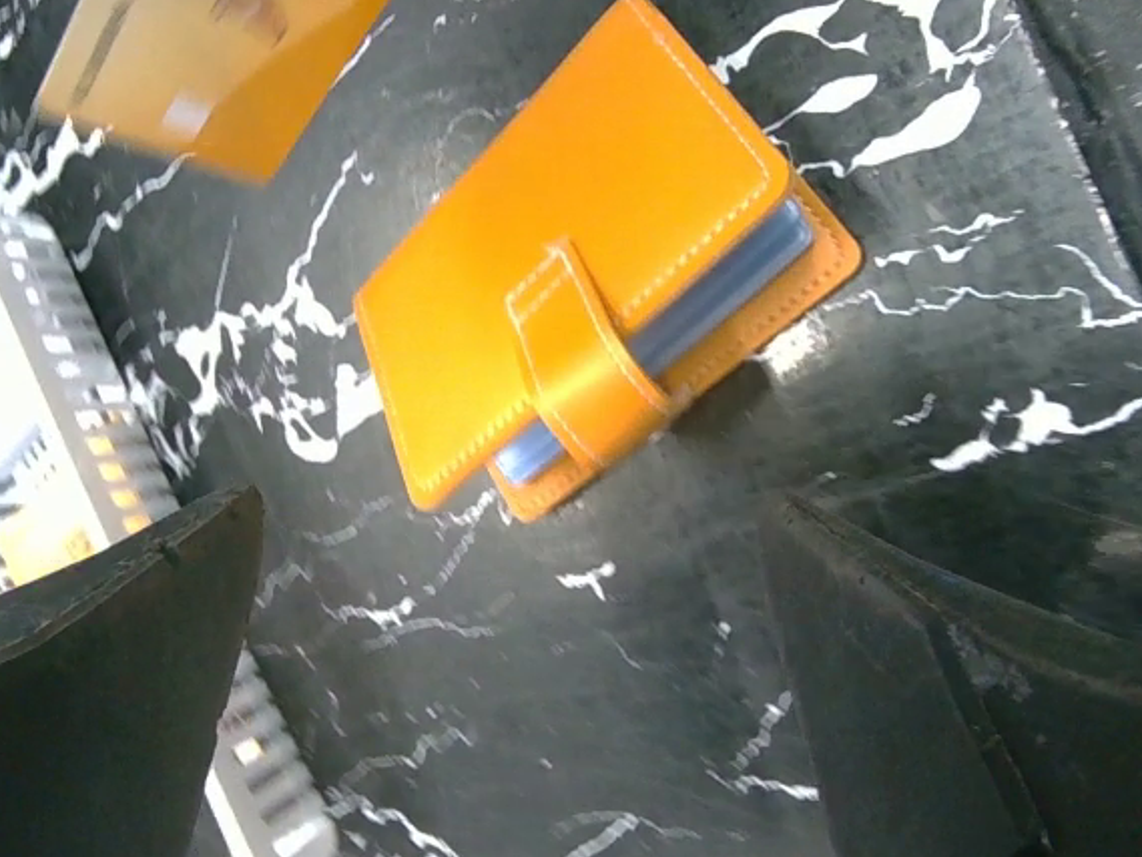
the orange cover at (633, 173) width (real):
10.2 cm
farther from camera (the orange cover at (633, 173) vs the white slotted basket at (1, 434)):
The white slotted basket
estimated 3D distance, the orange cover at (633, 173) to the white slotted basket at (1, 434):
27.4 cm
